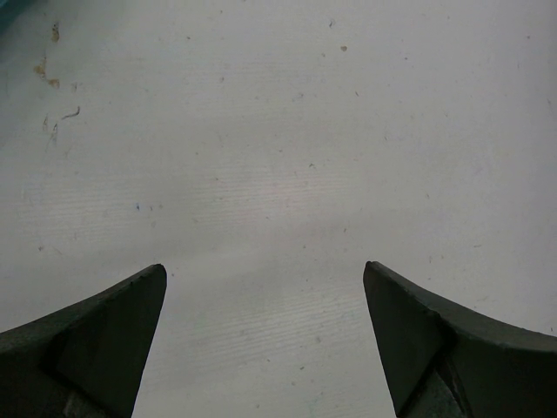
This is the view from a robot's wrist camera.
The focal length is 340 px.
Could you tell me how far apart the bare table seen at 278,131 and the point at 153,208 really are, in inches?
About 5.2 in.
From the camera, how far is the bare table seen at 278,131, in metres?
About 0.316 m.
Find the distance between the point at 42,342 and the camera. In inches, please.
About 2.8 in.
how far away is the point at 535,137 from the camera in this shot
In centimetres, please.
About 39.8 cm.
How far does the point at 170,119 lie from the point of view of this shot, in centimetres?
About 29.1 cm.
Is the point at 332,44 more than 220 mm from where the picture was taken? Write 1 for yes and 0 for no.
1
